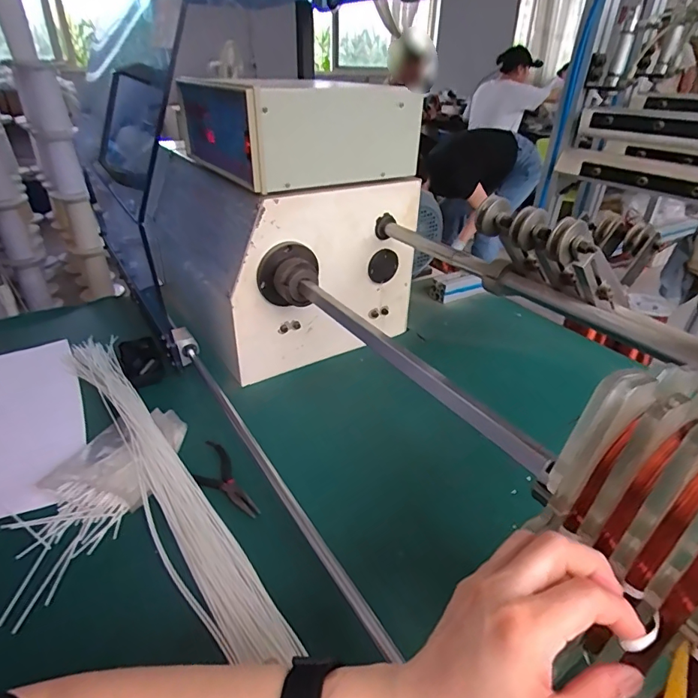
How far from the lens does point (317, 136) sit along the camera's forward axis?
1.961ft

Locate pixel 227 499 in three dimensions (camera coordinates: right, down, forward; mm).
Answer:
(-133, 164, 496)

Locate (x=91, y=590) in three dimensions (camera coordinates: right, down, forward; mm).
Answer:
(-230, 215, 407)

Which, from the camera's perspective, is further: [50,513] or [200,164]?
[200,164]

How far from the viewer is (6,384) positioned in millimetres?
655

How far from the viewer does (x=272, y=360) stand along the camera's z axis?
679 millimetres

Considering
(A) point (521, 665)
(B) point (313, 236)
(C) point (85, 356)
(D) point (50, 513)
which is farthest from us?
(C) point (85, 356)

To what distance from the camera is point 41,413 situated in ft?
1.961

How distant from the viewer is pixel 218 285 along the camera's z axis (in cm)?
60.9

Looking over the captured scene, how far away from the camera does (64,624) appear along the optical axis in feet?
1.249

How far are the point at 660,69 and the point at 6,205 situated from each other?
2.582 m

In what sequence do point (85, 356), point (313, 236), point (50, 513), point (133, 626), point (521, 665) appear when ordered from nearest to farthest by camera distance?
point (521, 665) → point (133, 626) → point (50, 513) → point (313, 236) → point (85, 356)

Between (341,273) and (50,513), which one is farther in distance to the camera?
(341,273)

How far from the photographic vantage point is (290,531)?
1.493ft

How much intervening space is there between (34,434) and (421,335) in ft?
1.935

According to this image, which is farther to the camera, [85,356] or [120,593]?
[85,356]

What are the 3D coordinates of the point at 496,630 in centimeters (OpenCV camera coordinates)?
(6.6, 12.6, 20.4)

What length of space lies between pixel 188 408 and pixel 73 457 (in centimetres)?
14.5

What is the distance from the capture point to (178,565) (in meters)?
0.422

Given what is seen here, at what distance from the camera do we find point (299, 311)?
66.1 cm

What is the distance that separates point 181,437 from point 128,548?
0.496ft

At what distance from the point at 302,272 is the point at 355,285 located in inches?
3.96

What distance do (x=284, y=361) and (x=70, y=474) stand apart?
0.307m
